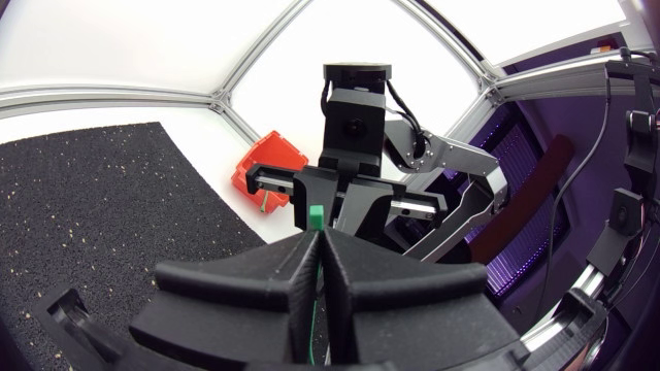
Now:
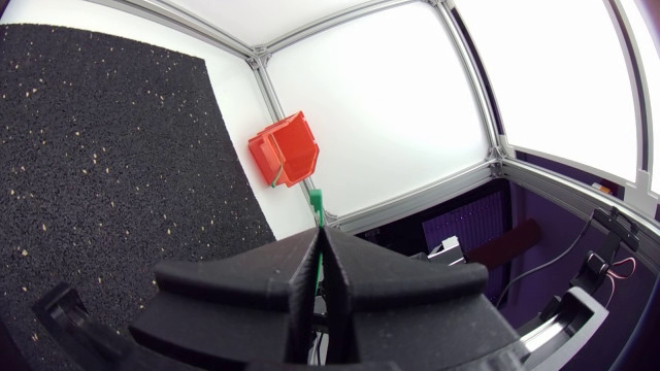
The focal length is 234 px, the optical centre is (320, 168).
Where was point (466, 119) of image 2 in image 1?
[440, 62]
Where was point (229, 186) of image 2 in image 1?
[215, 225]
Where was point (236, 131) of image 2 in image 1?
[213, 173]
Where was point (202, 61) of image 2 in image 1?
[157, 123]
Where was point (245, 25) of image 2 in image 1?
[190, 76]
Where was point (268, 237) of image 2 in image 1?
hidden
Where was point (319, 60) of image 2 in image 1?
[274, 77]
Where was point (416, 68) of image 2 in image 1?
[367, 39]
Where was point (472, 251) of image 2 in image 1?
[516, 195]
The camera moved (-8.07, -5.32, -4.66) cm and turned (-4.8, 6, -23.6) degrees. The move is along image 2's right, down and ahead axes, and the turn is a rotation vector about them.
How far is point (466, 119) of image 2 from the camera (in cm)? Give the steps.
Same point in image 1: (440, 62)
Lens distortion: too large to triangulate
Depth by eye ≈ 74.5 cm
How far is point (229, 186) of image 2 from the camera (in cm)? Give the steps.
Same point in image 1: (215, 225)
Lens distortion: too large to triangulate
Depth by eye ≈ 41.5 cm
